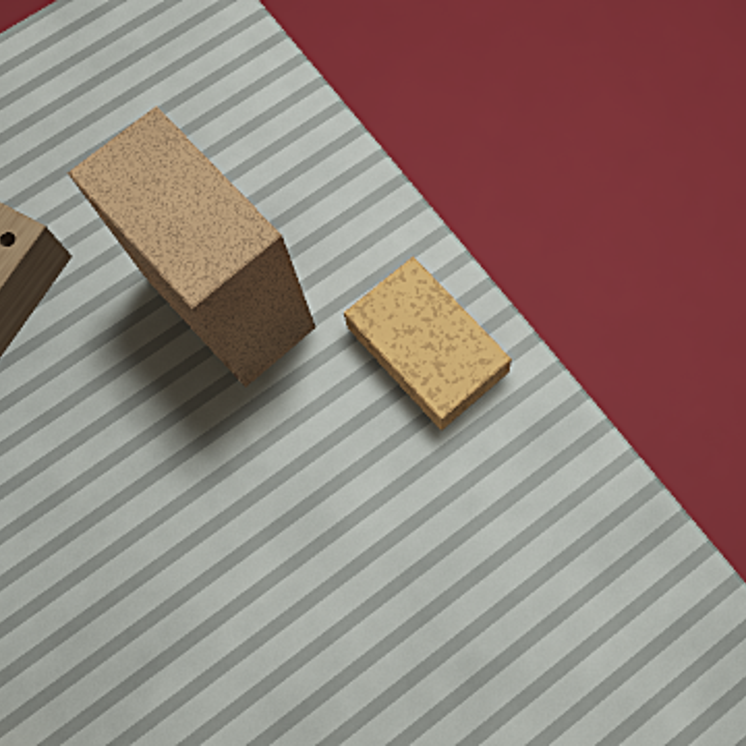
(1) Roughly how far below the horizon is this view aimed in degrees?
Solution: approx. 72 degrees
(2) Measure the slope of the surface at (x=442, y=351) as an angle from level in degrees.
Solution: approx. 0 degrees
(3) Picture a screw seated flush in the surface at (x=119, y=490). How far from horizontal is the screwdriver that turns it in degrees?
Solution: approx. 90 degrees
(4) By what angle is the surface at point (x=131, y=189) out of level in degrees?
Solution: approx. 0 degrees
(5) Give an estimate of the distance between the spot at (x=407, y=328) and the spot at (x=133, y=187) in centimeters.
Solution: approx. 14 cm
